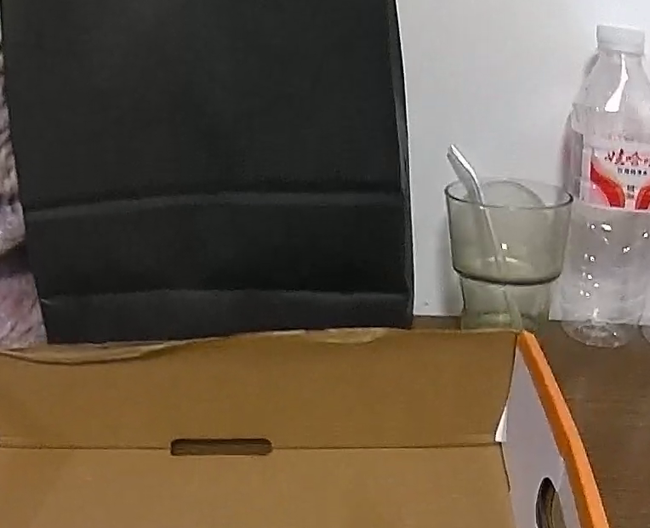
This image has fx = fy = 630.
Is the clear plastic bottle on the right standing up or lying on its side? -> The bottle is standing upright.
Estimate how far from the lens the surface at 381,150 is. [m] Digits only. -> 0.342
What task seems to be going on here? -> No action is visible, but the empty box in front suggests something may be packed into it.
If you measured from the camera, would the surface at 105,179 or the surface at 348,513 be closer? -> surface at 348,513
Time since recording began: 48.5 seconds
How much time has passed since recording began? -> 48.5 seconds
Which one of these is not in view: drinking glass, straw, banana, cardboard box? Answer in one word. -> Banana
